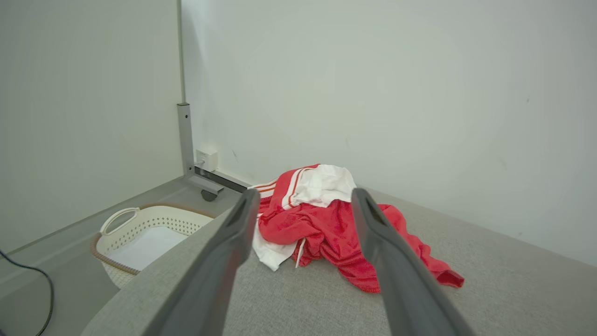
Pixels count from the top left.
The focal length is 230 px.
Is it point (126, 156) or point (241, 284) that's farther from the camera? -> point (126, 156)
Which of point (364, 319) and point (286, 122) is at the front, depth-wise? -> point (364, 319)
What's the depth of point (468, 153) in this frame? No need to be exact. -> 608 millimetres
